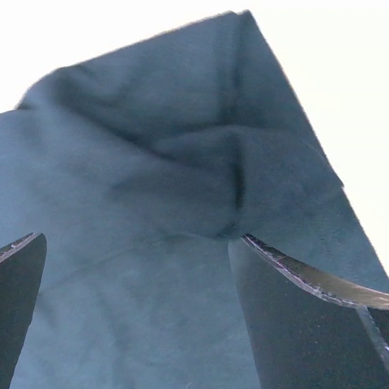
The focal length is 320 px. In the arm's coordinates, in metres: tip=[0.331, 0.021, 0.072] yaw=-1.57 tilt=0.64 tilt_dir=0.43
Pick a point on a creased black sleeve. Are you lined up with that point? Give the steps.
Creased black sleeve: at (154, 162)
Spot straight below the gripper: (162, 206)
Error right in the image ≈ -0.005 m
Error up in the image ≈ 0.027 m
Image right, in the arm's axes = (cos(yaw), sin(yaw)) = (cos(-1.57), sin(-1.57)) = (0.001, -1.000)
Image up, in the arm's axes = (-sin(yaw), cos(yaw)) = (1.000, 0.001)
Move = error right × image right + error up × image up = -0.005 × (0.001, -1.000) + 0.027 × (1.000, 0.001) = (0.027, 0.005) m
Target = tip + move = (0.331, 0.021) + (0.027, 0.005) = (0.358, 0.026) m
Length of the move = √(0.027² + 0.005²) = 0.027 m
Lined up (within 0.02 m)? 0.027 ≥ 0.02, so no
